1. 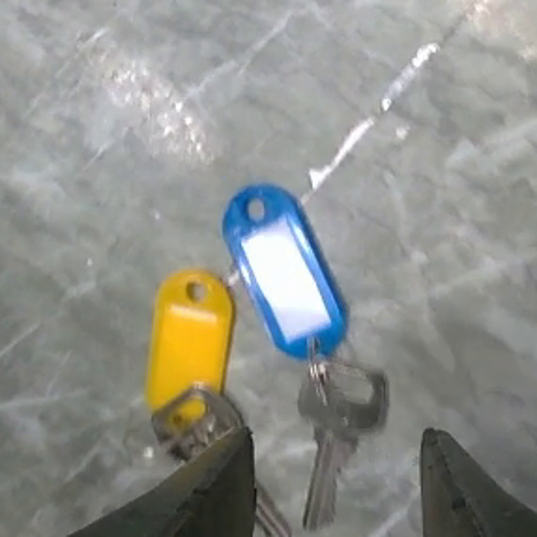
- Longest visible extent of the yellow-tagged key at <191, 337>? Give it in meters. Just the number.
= 0.035
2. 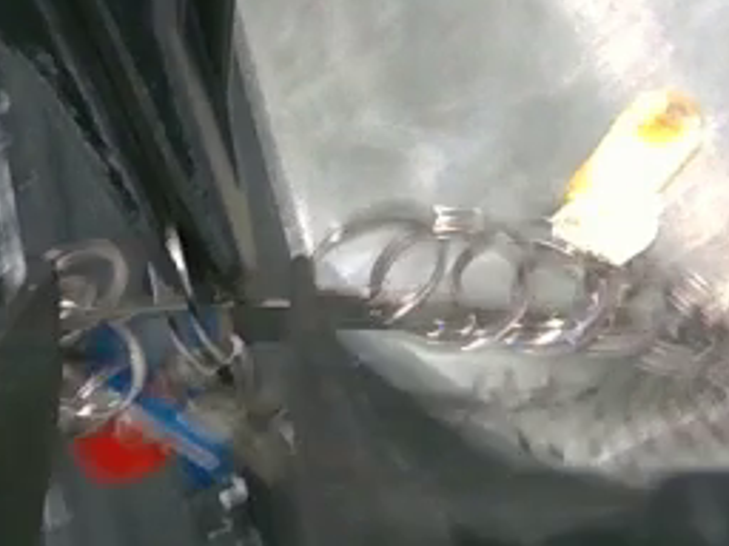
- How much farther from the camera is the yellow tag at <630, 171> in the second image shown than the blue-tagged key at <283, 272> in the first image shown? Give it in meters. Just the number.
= 0.150
